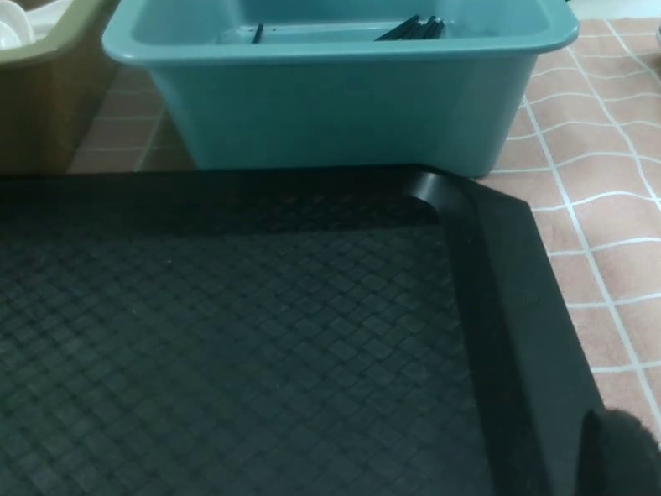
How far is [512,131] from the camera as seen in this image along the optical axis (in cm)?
44.3

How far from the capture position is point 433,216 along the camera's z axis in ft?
1.25

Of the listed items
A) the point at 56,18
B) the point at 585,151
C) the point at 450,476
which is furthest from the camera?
the point at 56,18

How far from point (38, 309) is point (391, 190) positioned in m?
0.17

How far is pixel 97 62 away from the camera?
47.8 cm

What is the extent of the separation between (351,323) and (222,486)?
0.297 ft

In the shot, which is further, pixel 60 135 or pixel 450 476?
pixel 60 135

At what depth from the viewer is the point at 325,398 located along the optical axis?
11.65 inches

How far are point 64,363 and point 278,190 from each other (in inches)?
5.31

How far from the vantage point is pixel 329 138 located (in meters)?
0.39

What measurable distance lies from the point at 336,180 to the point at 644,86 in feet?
0.73

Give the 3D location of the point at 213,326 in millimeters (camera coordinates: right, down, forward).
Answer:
(-50, 34, 334)

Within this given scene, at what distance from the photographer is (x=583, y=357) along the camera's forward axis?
10.08 inches

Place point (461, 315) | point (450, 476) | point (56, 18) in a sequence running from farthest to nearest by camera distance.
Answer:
point (56, 18), point (461, 315), point (450, 476)

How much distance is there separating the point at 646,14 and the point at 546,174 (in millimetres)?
241

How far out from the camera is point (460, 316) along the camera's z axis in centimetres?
32.4

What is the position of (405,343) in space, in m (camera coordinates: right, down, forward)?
(0.031, 0.040, 0.314)

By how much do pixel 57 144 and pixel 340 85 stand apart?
16.8 cm

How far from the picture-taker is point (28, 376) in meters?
0.32

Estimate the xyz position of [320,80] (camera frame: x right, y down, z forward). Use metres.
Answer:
(-0.005, -0.077, 0.357)

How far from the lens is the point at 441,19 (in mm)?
576

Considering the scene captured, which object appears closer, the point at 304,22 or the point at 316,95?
the point at 316,95

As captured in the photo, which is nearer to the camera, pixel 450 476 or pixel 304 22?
pixel 450 476
